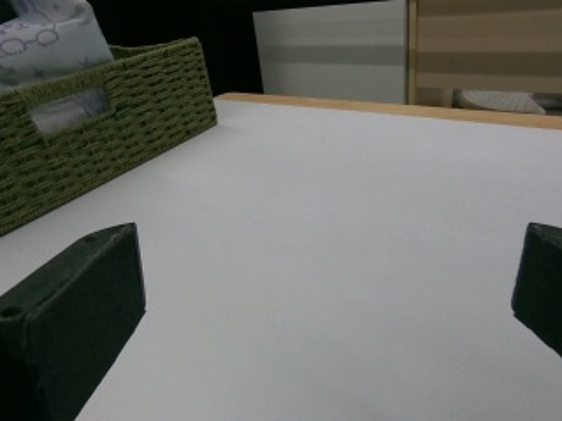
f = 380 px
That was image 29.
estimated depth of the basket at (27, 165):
381 millimeters.
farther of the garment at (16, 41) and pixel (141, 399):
The garment at (16, 41).
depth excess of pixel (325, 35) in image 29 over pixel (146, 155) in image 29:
1111 millimeters.
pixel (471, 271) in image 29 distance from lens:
241 millimeters.
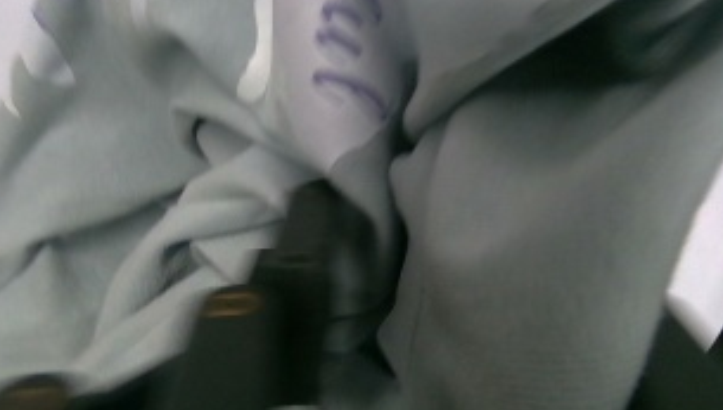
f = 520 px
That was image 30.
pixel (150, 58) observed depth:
183 millimeters.
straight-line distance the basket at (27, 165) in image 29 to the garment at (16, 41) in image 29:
117 millimeters.
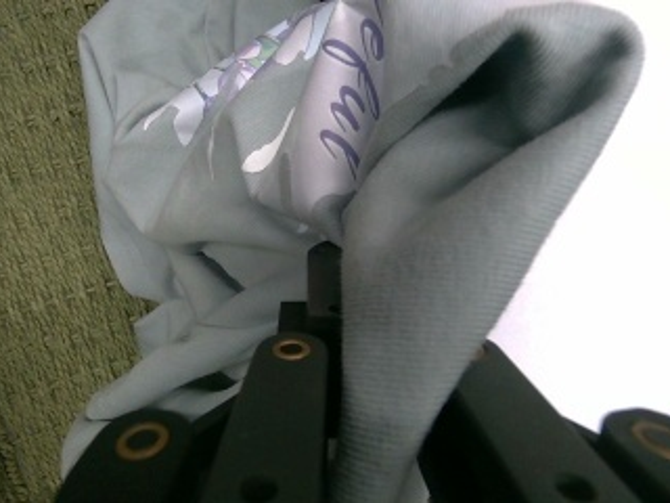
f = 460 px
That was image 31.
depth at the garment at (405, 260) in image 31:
72 millimeters.
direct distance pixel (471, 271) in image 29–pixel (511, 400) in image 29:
88 millimeters.
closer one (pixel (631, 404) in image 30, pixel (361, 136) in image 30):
Pixel (631, 404) in image 30.
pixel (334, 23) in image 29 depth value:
1543 millimeters.
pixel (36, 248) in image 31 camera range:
252 millimeters.
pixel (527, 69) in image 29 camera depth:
1236 millimeters.
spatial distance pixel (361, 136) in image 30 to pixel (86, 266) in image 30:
127 millimeters.
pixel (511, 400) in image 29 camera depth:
169 millimeters.
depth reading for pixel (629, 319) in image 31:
315 millimeters.
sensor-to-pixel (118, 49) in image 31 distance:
232 millimeters.
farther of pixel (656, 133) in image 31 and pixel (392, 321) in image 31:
Pixel (656, 133) in image 31.
